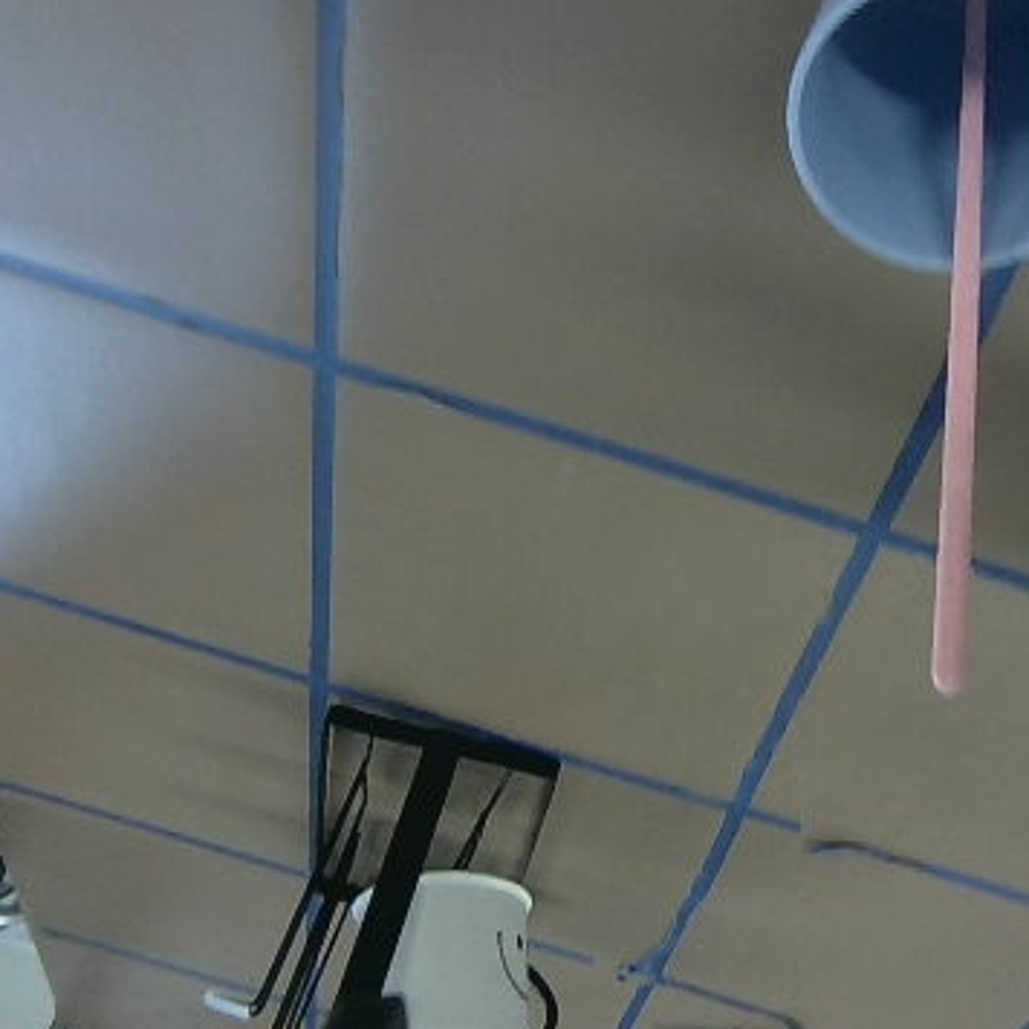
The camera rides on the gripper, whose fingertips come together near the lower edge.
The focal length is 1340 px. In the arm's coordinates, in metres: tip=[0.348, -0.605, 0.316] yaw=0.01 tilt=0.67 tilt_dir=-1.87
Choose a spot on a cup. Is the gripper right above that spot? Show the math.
Cup: at (963, 88)
Going straight down, the gripper lands at: (976, 105)
Offset right in the picture ≈ -0.003 m
Offset up in the picture ≈ 0.001 m
Picture right, in the arm's axes = (cos(yaw), sin(yaw)) = (cos(0.01), sin(0.01)) = (1.000, 0.010)
Picture up, in the arm's axes = (-sin(yaw), cos(yaw)) = (-0.010, 1.000)
Move = offset right × picture right + offset up × picture up = -0.003 × (1.000, 0.010) + 0.001 × (-0.010, 1.000) = (-0.003, 0.001) m
Target = tip + move = (0.348, -0.605) + (-0.003, 0.001) = (0.345, -0.604) m
Distance to move = √((-0.003)² + 0.001²) = 0.003 m
Lined up (within 0.02 m)? 0.003 < 0.02, so yes
